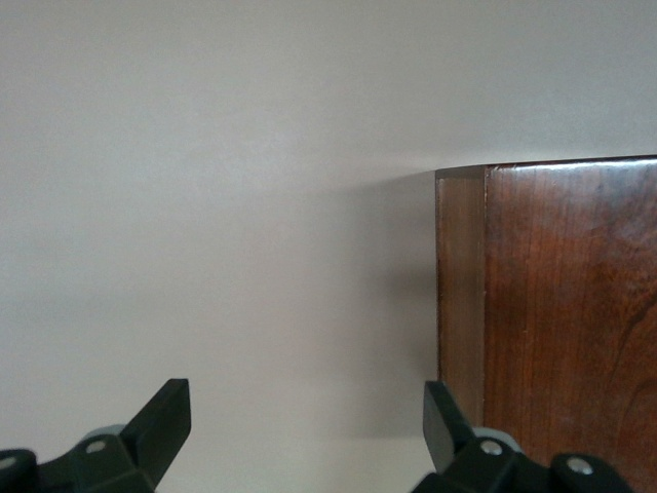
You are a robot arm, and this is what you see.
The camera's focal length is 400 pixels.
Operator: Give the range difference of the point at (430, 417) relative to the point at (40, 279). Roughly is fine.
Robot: -47 centimeters.
